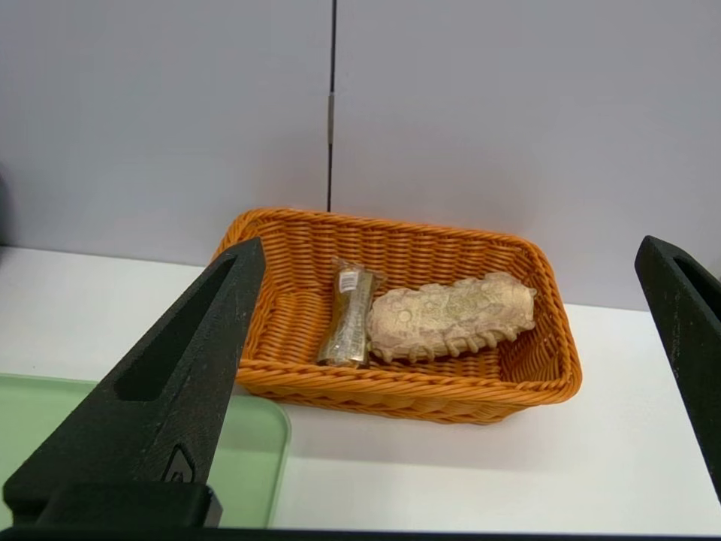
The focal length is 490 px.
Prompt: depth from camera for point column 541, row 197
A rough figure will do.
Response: 45 cm.

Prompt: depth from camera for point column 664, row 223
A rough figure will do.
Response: 46 cm.

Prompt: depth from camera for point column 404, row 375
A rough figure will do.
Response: 34 cm.

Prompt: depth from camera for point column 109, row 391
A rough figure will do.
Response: 8 cm.

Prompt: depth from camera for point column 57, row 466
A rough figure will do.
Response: 7 cm.

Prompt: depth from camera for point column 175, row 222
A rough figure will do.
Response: 51 cm.

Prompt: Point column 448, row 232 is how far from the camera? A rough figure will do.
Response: 47 cm, roughly.

